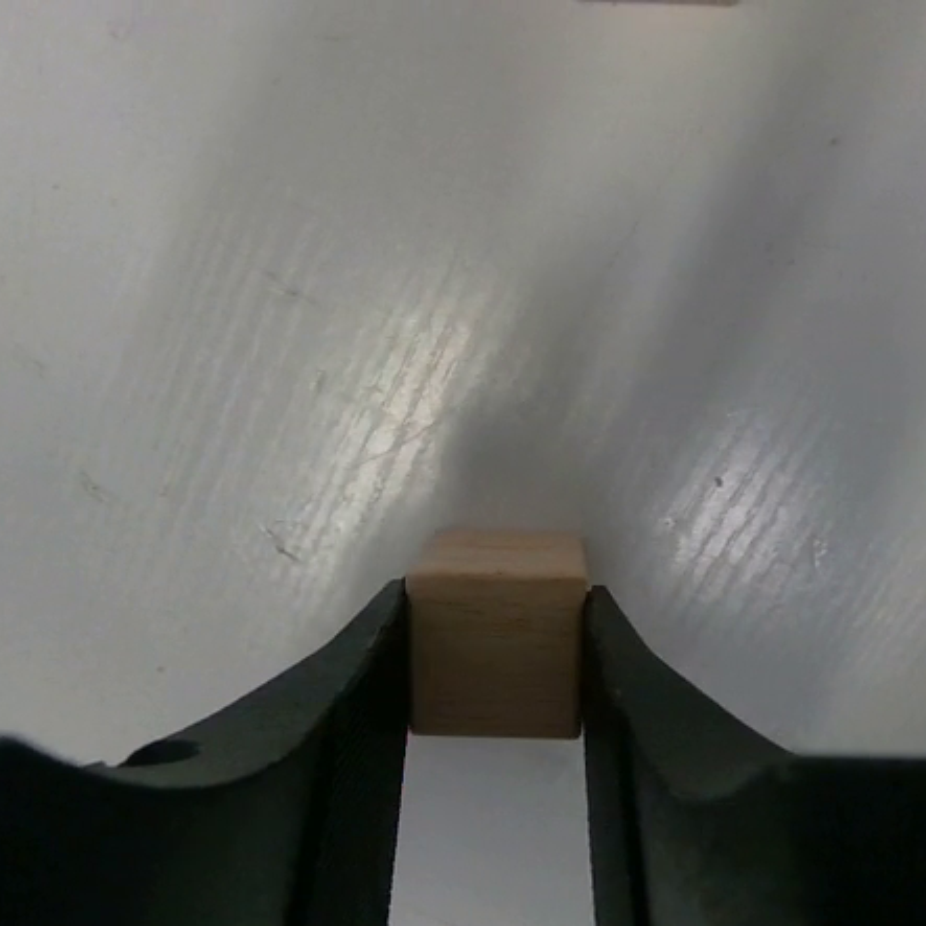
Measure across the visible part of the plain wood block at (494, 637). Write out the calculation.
Real span ~ 3.7 cm
Edge pixels: (492, 737), (498, 532)
Span in the image = sqrt((498 - 492)**2 + (737 - 532)**2) = 205 px
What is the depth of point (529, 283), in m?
0.151
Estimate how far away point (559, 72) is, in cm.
14.4
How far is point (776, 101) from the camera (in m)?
0.144
